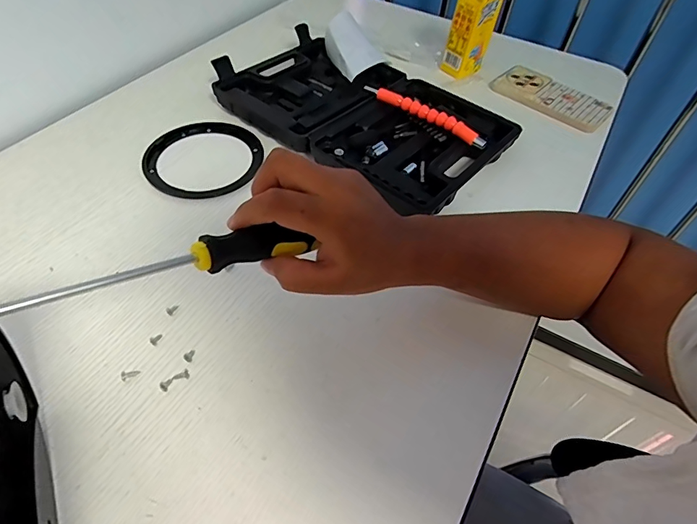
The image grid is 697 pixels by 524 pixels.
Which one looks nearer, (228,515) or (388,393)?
(228,515)

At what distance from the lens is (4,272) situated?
0.406 m

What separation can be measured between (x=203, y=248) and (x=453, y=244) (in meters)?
0.166

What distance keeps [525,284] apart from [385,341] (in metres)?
0.122

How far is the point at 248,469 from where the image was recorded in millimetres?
307

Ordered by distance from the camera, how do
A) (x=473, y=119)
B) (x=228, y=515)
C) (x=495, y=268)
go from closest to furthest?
1. (x=228, y=515)
2. (x=495, y=268)
3. (x=473, y=119)

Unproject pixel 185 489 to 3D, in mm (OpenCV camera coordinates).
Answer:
(-110, 153, 297)

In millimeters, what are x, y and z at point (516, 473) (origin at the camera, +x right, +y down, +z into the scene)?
(208, 261, 546)

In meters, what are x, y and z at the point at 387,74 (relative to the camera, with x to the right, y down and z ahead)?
(0.056, -0.267, 0.628)

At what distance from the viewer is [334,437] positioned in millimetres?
326

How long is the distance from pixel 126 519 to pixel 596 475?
302 millimetres

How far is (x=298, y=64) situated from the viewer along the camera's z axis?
639mm

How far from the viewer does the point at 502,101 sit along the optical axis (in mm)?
663

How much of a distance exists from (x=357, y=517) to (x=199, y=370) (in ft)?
0.524

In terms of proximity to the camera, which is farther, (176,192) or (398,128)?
(398,128)

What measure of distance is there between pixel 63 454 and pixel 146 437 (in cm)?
5.5

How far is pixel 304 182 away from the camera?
0.839 ft

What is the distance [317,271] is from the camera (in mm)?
273

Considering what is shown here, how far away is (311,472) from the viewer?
309 mm

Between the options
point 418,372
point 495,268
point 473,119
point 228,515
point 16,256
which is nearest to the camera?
point 228,515

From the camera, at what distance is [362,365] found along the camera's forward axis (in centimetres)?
36.3

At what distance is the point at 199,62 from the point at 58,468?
24.72 inches

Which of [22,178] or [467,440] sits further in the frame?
[22,178]
